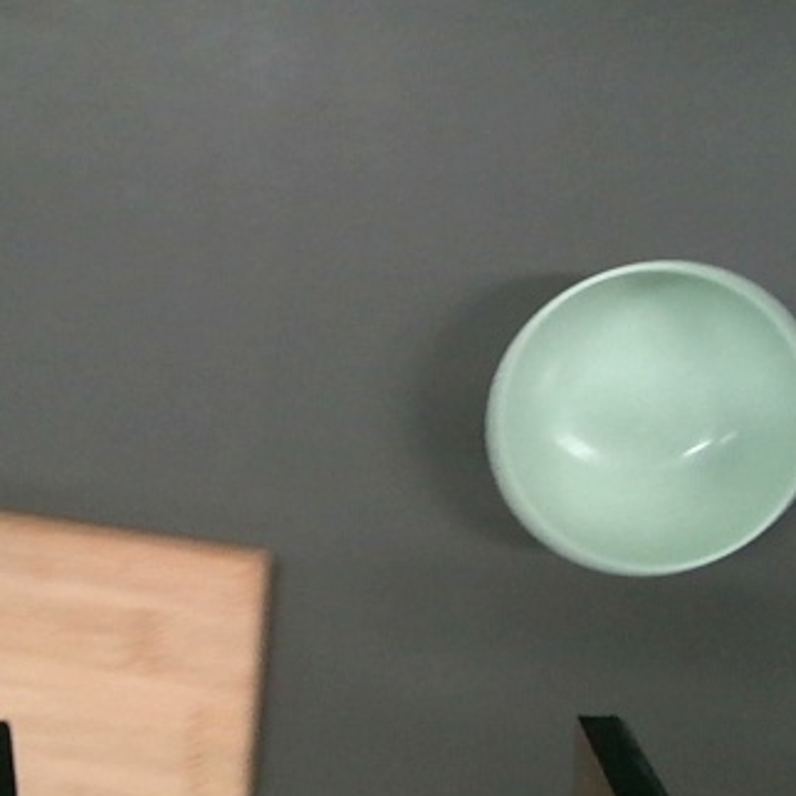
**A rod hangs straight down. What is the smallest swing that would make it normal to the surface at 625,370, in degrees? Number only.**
3

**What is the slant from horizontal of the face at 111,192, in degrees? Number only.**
0

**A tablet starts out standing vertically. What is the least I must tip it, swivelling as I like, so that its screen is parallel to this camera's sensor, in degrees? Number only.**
78

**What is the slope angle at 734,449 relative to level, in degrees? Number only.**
55

